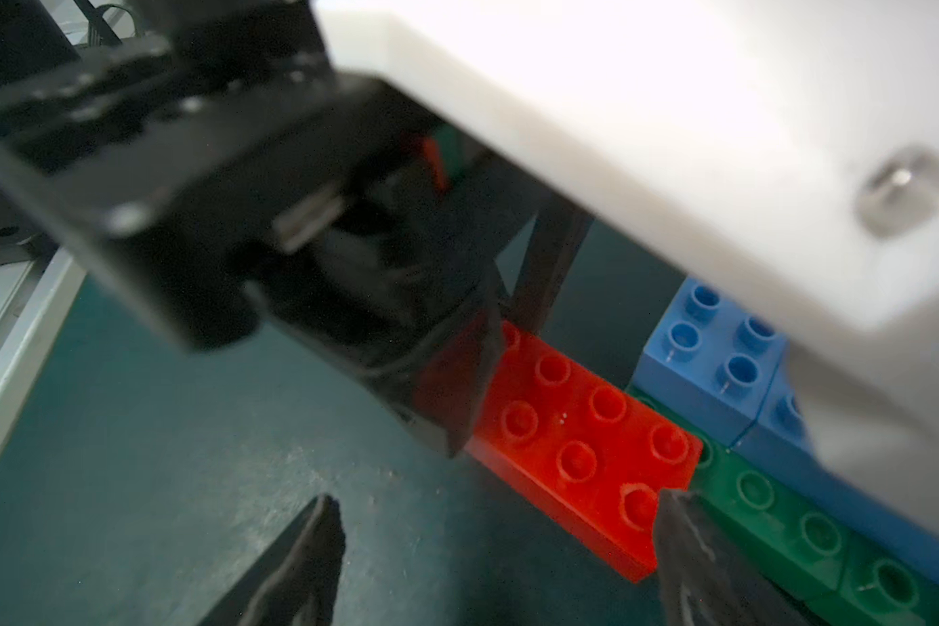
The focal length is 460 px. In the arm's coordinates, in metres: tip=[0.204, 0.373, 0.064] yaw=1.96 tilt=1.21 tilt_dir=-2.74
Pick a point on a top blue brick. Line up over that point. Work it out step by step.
Top blue brick: pixel (713, 352)
Going straight down, the gripper lands at: (496, 585)
Offset right in the picture ~ 0.067 m
Offset up in the picture ~ 0.052 m
Picture right, in the arm's axes = (cos(yaw), sin(yaw)) = (cos(1.96), sin(1.96)) = (-0.379, 0.925)
Picture up, in the arm's axes = (-sin(yaw), cos(yaw)) = (-0.925, -0.379)
Move = offset right * picture right + offset up * picture up = 0.067 * (-0.379, 0.925) + 0.052 * (-0.925, -0.379) = (-0.073, 0.042) m
Target = tip + move = (0.204, 0.373) + (-0.073, 0.042) = (0.131, 0.415) m
Length of the move = sqrt((-0.073)**2 + 0.042**2) = 0.084 m
Lined up before moving (within 0.02 m)? 0.084 >= 0.02, so no
